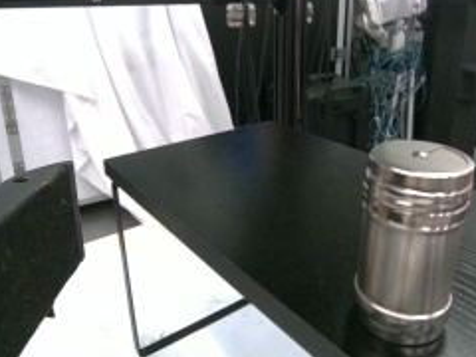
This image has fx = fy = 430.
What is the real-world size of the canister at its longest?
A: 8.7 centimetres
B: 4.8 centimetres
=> A
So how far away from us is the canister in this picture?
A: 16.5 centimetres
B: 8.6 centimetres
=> A
